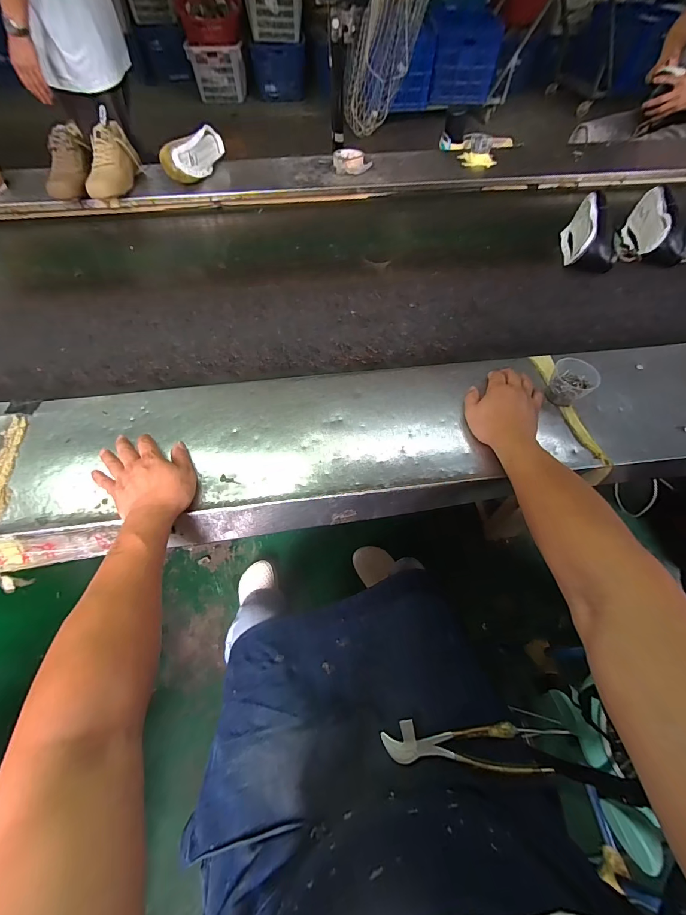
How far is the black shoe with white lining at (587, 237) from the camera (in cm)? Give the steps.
Endpoints: (592, 191), (592, 272)
Actual size ~ 18.2 cm
Size in pixels = 272 - 191 = 81 px
Focal length ~ 360 px
Depth = focal length * actual size / size in pixels = 360 * 18.2 / 81 = 80.9 cm
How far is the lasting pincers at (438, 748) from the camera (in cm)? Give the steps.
Endpoints: (394, 761), (553, 769)
Actual size ~ 19.5 cm
Size in pixels = sqrt((553 - 394)**2 + (769 - 761)**2) = 159 px
Depth = focal length * actual size / size in pixels = 360 * 19.5 / 159 = 44.2 cm
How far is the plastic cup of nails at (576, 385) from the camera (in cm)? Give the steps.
Endpoints: (547, 382), (600, 382)
Actual size ~ 8.0 cm
Size in pixels = 600 - 547 = 53 px
Depth = focal length * actual size / size in pixels = 360 * 8.0 / 53 = 54.3 cm
